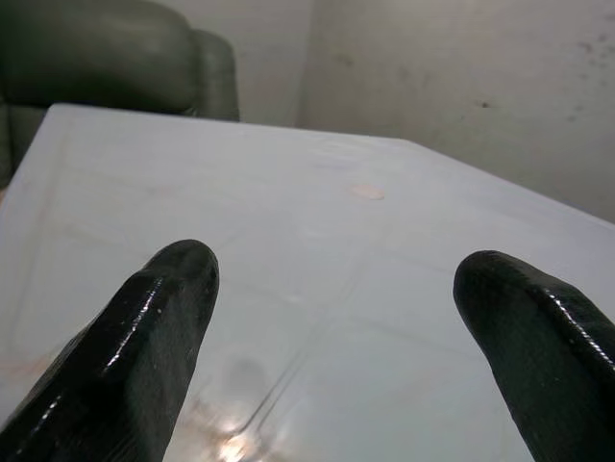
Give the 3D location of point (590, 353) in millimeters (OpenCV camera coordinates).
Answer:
(44, 19, 62)

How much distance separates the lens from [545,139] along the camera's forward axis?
87.0cm

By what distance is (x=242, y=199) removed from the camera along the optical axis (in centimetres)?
44.3

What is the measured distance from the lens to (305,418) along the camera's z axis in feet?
0.662

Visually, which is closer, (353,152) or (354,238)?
(354,238)

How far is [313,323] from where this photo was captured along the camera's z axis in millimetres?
270

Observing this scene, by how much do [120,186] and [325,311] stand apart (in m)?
0.279

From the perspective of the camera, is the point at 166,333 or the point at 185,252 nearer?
the point at 166,333

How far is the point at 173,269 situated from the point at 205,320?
0.063 feet

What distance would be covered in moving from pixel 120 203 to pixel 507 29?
3.072 feet

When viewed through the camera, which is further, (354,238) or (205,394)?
(354,238)

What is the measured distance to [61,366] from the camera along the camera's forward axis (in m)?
0.058

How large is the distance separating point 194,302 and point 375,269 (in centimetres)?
28.0

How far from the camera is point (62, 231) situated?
32.1 centimetres

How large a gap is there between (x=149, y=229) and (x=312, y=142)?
502 millimetres

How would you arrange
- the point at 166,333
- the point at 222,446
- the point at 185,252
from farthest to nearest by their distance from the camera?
the point at 222,446 → the point at 185,252 → the point at 166,333

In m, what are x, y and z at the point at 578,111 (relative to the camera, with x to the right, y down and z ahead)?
(0.563, -0.256, 0.830)

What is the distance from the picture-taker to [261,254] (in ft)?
1.118

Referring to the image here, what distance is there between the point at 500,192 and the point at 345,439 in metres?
0.677

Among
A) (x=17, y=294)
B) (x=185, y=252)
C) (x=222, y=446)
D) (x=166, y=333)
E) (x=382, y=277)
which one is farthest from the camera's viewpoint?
(x=382, y=277)

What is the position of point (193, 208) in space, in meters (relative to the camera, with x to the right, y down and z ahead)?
(-0.123, -0.024, 0.404)

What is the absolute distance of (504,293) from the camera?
8.3 cm

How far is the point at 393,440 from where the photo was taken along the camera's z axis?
199mm
